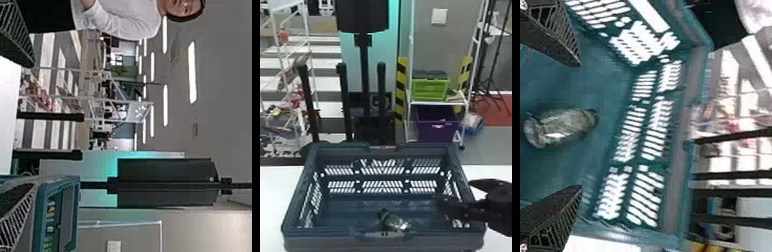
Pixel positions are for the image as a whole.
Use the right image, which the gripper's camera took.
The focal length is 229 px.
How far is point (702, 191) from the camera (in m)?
1.632
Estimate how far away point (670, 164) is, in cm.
41.5
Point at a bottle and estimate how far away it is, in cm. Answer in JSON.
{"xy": [560, 127], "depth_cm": 40.7}
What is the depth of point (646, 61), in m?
0.618
